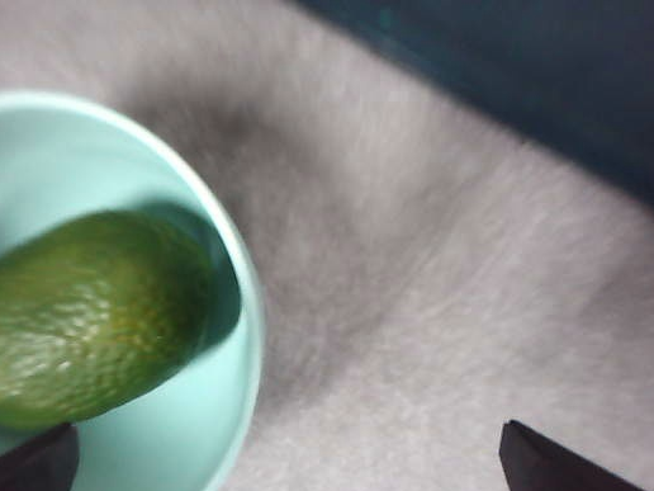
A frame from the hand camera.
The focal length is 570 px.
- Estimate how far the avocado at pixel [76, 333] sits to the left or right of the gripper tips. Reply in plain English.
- Approximately 2.0 in left.
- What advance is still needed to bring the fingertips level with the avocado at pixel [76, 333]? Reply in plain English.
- Roughly 0.9 in ahead of the tips.
